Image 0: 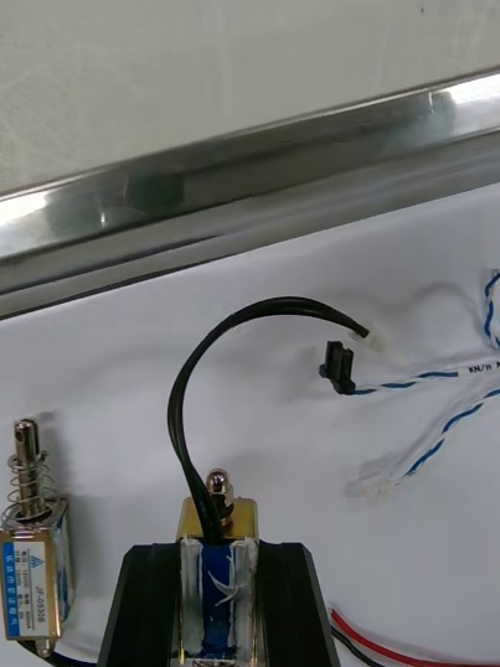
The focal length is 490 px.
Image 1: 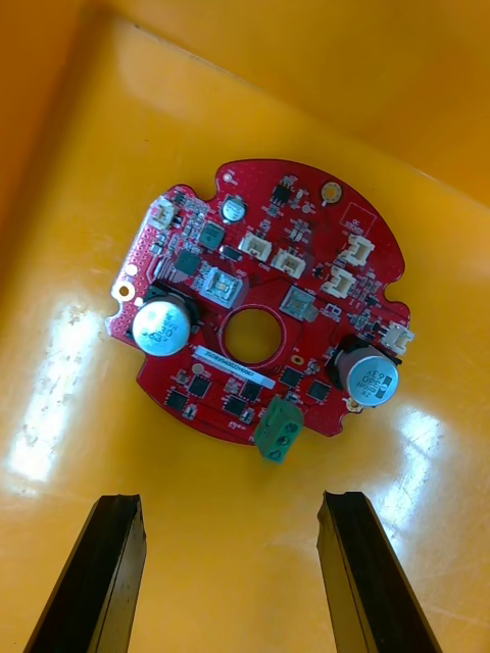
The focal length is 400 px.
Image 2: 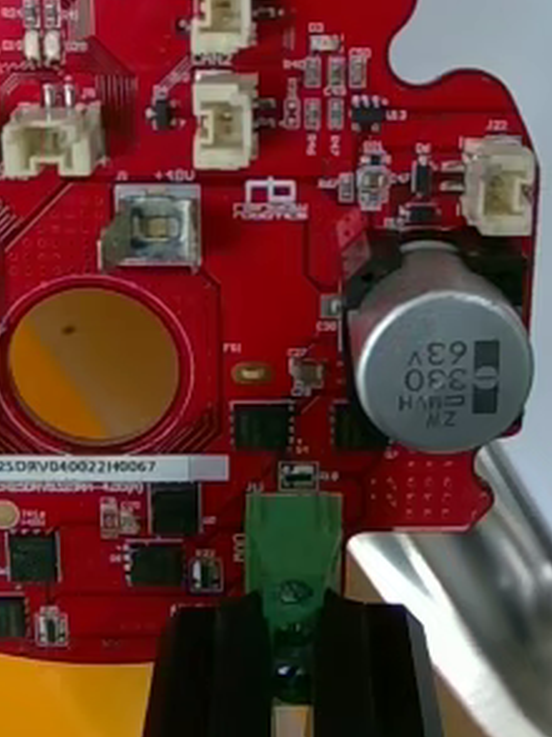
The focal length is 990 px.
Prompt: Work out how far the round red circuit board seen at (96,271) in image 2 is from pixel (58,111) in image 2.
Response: 1.8 cm

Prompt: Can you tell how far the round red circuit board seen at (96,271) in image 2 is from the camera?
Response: 10.8 cm

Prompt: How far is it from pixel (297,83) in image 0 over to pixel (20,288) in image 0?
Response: 8.4 cm

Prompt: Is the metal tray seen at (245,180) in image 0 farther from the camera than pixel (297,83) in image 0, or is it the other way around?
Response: pixel (297,83) in image 0

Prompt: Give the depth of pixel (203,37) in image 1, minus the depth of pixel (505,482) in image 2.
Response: -10.3 cm

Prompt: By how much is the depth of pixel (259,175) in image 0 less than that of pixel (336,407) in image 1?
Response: 4.2 cm

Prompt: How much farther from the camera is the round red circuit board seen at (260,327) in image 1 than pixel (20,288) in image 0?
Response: 2.9 cm

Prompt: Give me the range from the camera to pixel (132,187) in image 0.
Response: 8.8 cm

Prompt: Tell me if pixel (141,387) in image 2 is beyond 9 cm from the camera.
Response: yes

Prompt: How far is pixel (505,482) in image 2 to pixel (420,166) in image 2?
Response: 12.9 cm

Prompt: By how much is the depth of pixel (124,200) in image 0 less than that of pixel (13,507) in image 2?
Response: 3.2 cm

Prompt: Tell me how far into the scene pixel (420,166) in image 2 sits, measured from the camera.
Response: 10.3 cm

